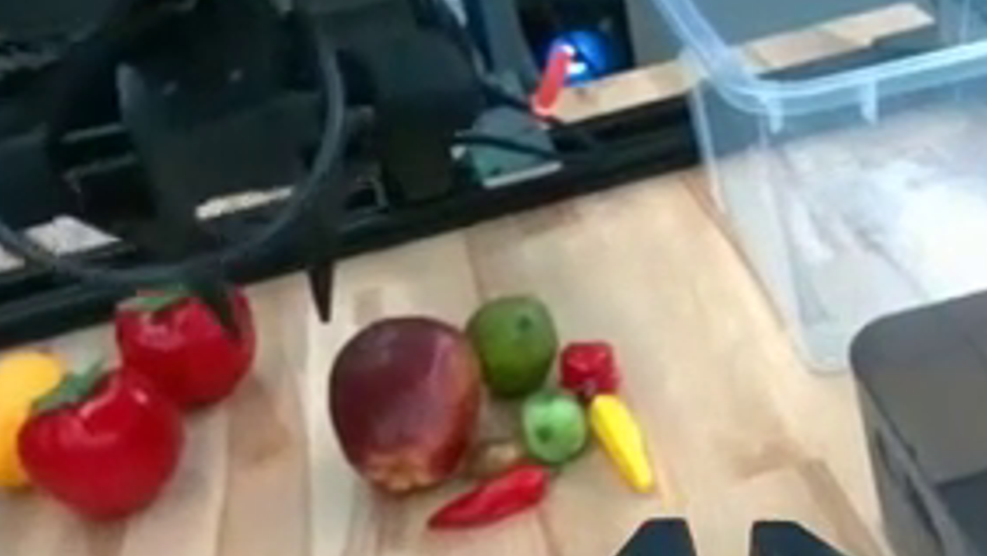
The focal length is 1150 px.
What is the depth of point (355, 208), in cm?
72.8
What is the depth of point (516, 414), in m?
0.55
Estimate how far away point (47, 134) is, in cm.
38.2
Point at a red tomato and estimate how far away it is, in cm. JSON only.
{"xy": [99, 435], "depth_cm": 50.3}
